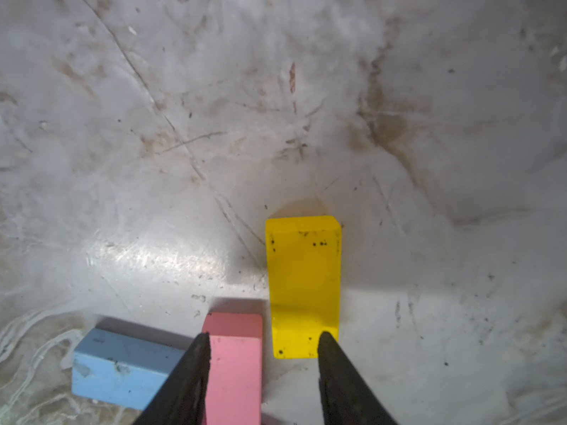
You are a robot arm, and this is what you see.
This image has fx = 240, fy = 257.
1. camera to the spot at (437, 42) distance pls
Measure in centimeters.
Estimated at 9.0 centimeters.
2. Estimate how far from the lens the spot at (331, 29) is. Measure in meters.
Around 0.087 meters.
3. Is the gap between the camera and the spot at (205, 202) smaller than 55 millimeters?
Nope.
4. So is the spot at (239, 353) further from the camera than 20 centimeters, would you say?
Nope.
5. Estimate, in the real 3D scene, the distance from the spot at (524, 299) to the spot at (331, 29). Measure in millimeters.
145 millimeters
